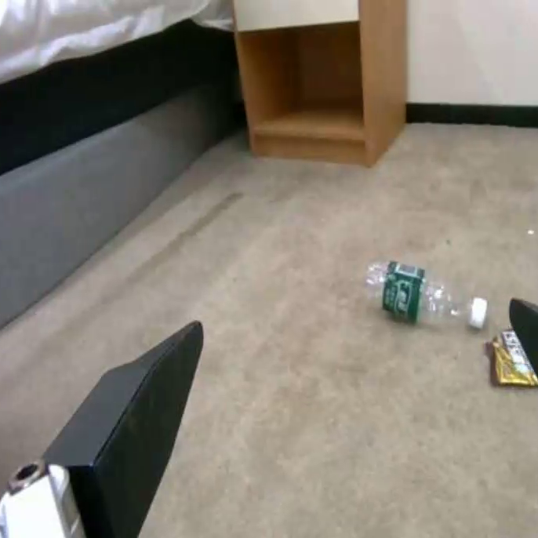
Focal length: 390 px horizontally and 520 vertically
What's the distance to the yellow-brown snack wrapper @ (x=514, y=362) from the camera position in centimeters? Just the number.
50.3
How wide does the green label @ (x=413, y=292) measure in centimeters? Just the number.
5.5
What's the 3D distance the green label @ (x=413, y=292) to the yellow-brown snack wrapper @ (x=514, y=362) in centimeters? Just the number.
14.9
